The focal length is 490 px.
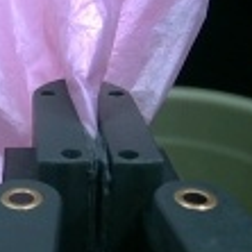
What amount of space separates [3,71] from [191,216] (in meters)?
0.070

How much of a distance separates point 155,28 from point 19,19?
0.034 m

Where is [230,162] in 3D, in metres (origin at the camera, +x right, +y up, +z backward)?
(0.056, -0.020, -0.287)

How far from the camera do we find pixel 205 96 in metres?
0.282

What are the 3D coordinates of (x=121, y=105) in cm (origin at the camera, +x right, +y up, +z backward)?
(-0.1, 0.4, -10.2)

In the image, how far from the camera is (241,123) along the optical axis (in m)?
0.279

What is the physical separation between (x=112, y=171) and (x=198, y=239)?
21 mm

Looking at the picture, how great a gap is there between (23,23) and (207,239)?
7.6cm

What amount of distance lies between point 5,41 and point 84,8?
0.097 feet

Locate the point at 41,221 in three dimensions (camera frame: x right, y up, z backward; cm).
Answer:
(-1.2, -1.3, -6.8)

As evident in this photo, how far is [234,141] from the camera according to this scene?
0.283m

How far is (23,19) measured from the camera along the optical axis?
121 mm

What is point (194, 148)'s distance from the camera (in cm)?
29.0

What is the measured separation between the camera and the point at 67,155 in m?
0.085

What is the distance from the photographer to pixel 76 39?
10.2 cm

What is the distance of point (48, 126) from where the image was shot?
9.1cm

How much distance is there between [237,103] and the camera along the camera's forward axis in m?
0.277
